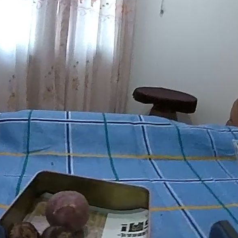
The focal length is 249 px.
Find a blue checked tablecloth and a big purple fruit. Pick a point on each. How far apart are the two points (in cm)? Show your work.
Blue checked tablecloth: at (194, 182), depth ≈ 41.9 cm
Big purple fruit: at (68, 208), depth ≈ 25.9 cm
Gap across the image ≈ 19.7 cm
Depth gap = 41.9 - 25.9 = 16.0 cm
Straight-line distance = √(gap across the image² + depth gap²) = √(19.7² + 16.0²) = 25.4 cm
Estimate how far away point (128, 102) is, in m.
2.664
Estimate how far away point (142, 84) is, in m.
2.683
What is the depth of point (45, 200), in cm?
32.8
